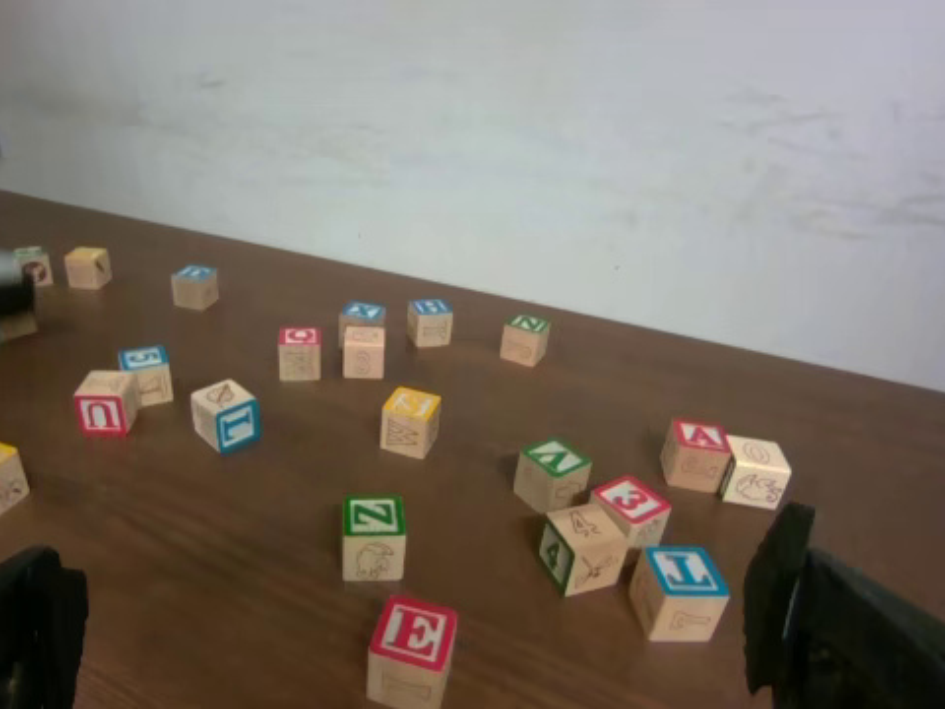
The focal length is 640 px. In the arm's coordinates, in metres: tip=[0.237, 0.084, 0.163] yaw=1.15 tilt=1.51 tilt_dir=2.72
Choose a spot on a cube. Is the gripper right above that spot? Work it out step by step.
Cube: pixel (680, 593)
Where the gripper would land: below the image
Offset right in the image ≈ 0.136 m
Offset up in the image ≈ 0.134 m
Image right, in the arm's axes = (cos(yaw), sin(yaw)) = (cos(1.15), sin(1.15)) = (0.408, 0.913)
Image up, in the arm's axes = (-sin(yaw), cos(yaw)) = (-0.913, 0.408)
Move = offset right × image right + offset up × image up = 0.136 × (0.408, 0.913) + 0.134 × (-0.913, 0.408) = (-0.067, 0.179) m
Target = tip + move = (0.237, 0.084) + (-0.067, 0.179) = (0.170, 0.263) m
Distance to move = √((-0.067)² + 0.179²) = 0.191 m
Lined up (within 0.02 m)? 0.191 ≥ 0.02, so no
